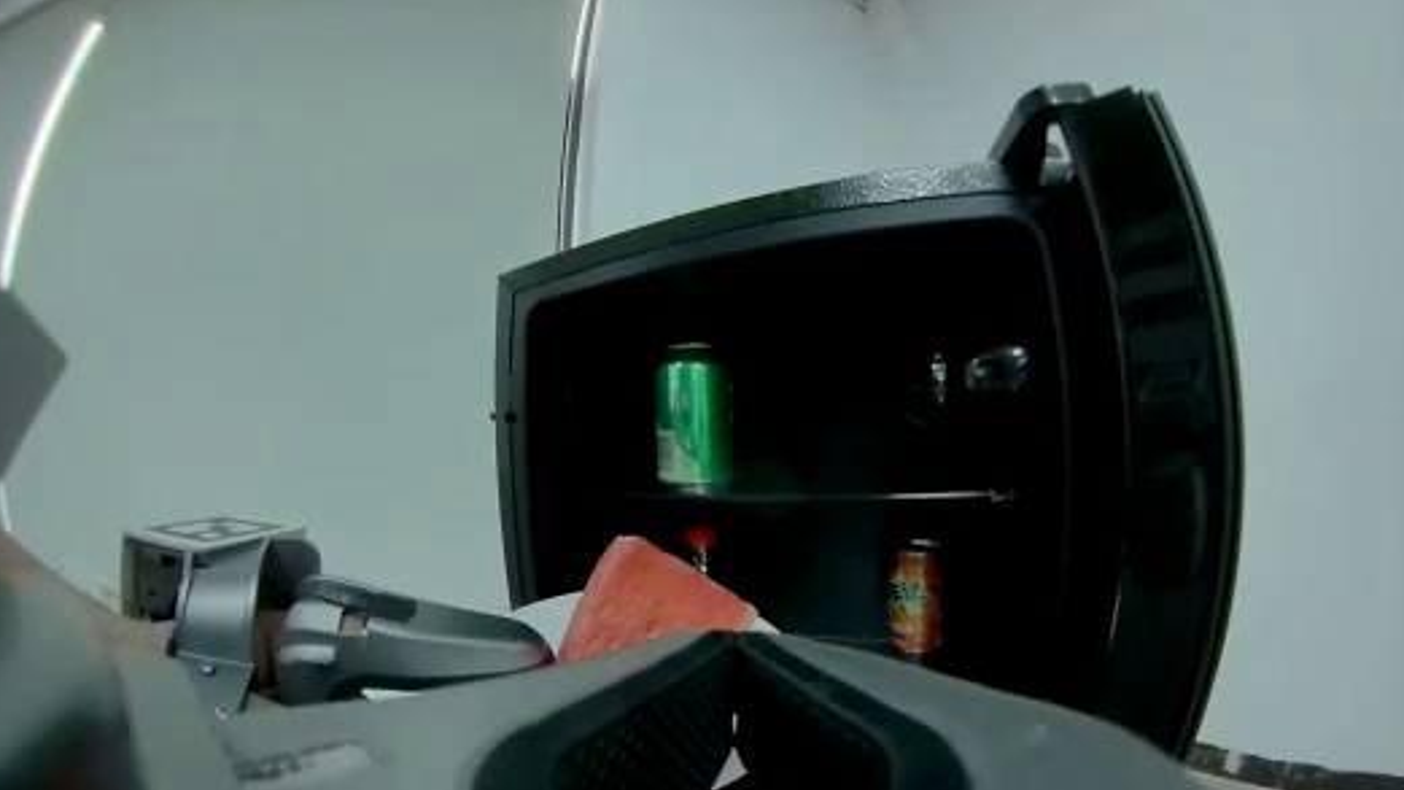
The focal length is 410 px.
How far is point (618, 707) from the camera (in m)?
0.064
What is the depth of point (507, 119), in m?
0.745
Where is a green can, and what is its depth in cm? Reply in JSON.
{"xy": [693, 397], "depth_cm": 30.4}
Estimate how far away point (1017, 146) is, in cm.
14.5
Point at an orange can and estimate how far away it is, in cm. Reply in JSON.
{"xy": [914, 575], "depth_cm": 37.7}
